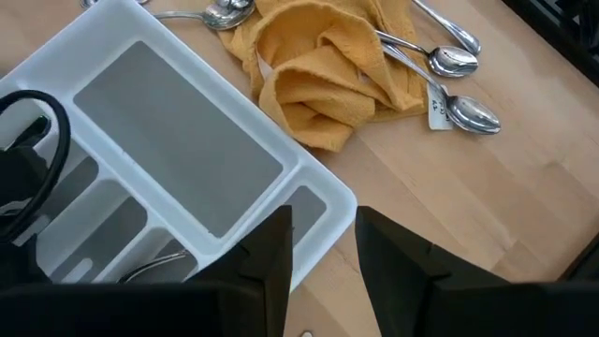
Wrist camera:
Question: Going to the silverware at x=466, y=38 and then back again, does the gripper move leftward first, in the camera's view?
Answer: no

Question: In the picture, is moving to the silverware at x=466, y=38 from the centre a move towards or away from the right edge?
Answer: towards

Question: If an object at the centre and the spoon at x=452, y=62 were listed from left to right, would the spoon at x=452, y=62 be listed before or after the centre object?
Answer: after

